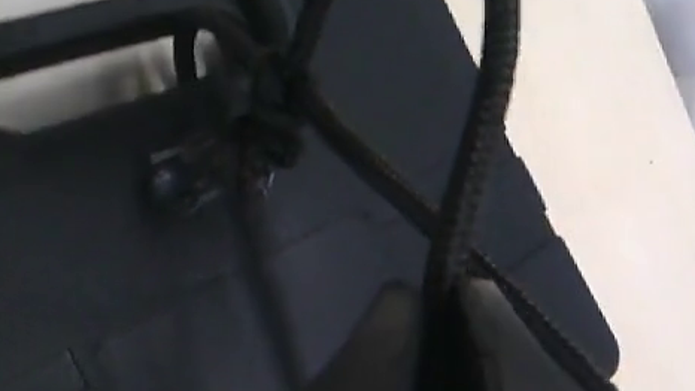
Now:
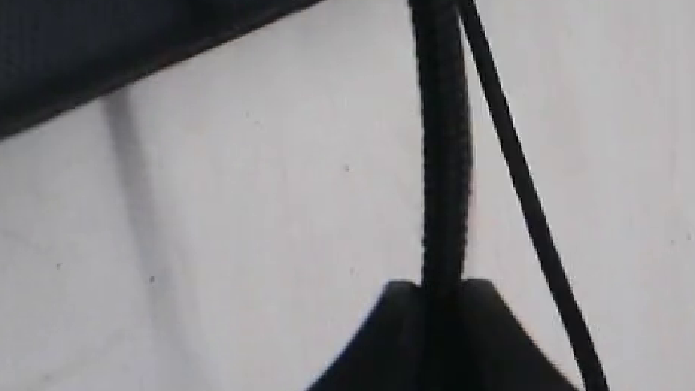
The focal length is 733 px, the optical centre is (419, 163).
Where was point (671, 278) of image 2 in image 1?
out of view
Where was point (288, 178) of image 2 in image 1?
out of view
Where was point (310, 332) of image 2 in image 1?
out of view
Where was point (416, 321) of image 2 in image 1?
on the gripper
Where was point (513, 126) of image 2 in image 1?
out of view
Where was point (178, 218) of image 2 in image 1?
out of view
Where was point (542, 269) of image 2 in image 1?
out of view
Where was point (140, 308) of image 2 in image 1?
out of view
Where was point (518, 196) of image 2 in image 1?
out of view
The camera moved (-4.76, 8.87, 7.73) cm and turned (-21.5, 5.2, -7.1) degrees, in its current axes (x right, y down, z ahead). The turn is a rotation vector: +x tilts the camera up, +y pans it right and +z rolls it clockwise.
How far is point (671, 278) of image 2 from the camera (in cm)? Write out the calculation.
Match in image 1: out of view, so can't triangulate
Depth by eye: about 37.0 cm
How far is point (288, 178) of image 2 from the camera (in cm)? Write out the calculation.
Match in image 1: out of view, so can't triangulate
Depth by eye: about 23.0 cm
